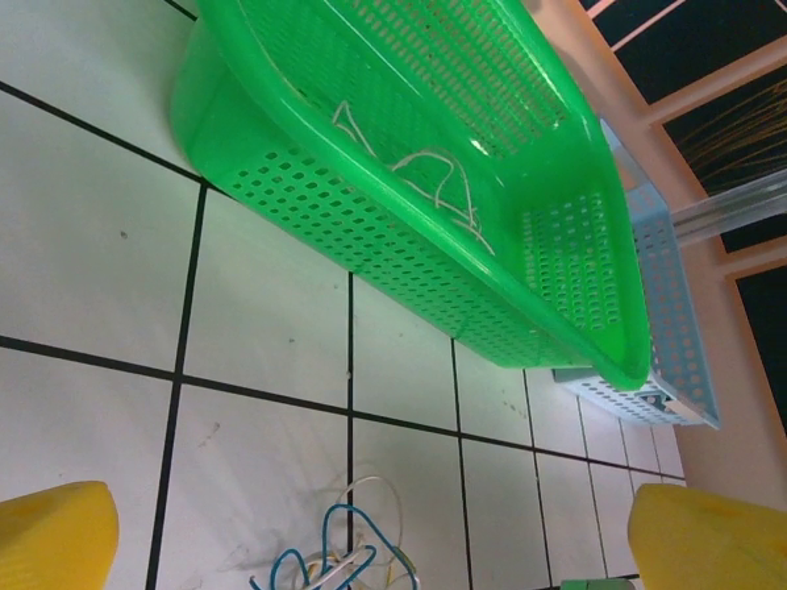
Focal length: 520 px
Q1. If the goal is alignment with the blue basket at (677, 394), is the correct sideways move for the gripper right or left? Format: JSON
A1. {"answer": "right"}

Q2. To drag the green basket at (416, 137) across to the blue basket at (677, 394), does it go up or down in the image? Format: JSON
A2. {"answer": "down"}

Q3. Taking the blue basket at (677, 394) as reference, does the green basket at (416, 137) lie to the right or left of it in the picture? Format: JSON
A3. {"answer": "left"}

